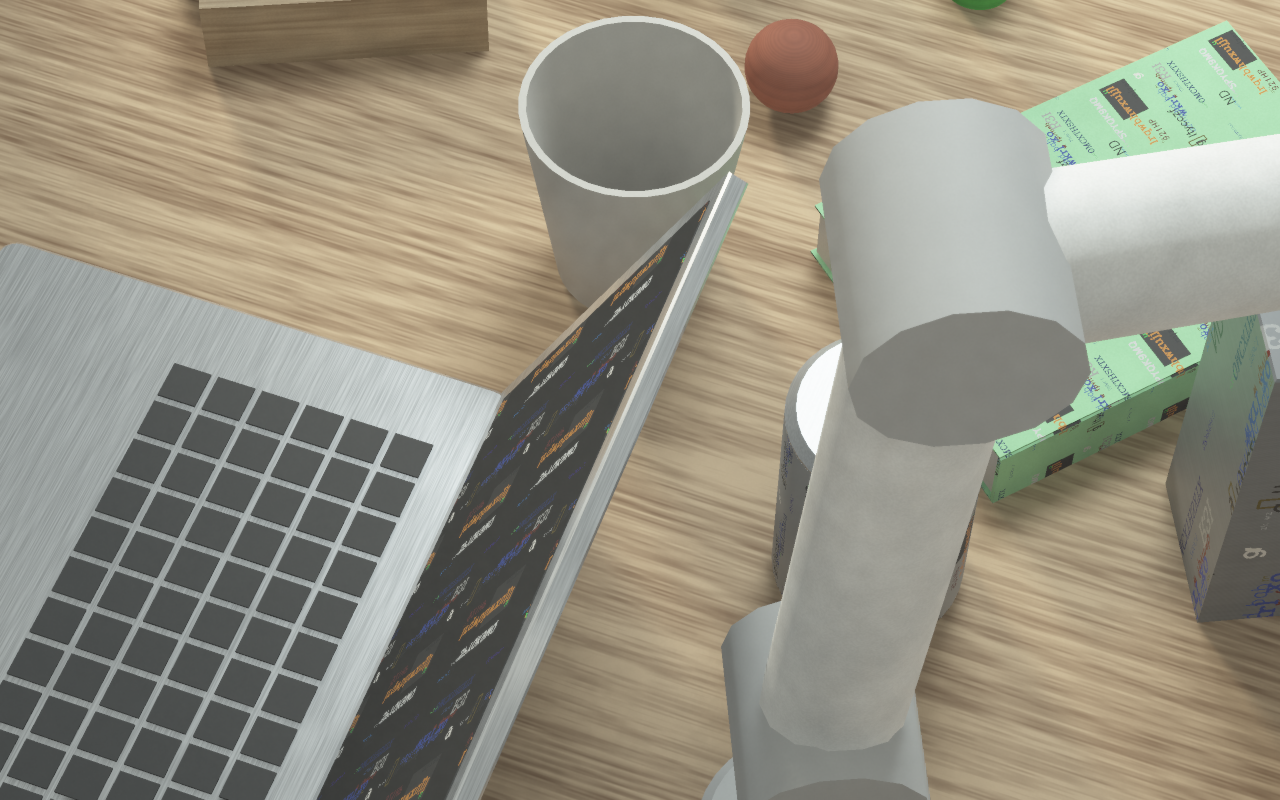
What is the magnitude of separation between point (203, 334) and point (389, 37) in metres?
0.169

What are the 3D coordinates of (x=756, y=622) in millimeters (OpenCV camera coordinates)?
(39, 74, 1037)

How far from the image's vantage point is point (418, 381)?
1.238 meters

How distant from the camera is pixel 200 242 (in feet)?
4.229

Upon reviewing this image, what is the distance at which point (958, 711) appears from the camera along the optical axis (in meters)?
1.172

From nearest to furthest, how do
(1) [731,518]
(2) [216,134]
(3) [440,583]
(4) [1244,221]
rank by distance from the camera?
(4) [1244,221], (3) [440,583], (1) [731,518], (2) [216,134]

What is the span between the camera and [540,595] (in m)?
0.978

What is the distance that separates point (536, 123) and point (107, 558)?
237 mm

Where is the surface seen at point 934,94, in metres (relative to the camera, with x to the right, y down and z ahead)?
(0.126, -0.131, 1.336)

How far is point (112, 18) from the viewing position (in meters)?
1.355

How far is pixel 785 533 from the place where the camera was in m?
1.159

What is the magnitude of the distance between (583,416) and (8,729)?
10.16 inches

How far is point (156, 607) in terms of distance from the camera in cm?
117.9

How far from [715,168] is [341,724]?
0.829 feet

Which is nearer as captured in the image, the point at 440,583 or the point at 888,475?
the point at 888,475

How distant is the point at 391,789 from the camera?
3.346 ft

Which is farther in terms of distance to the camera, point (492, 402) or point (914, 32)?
point (914, 32)
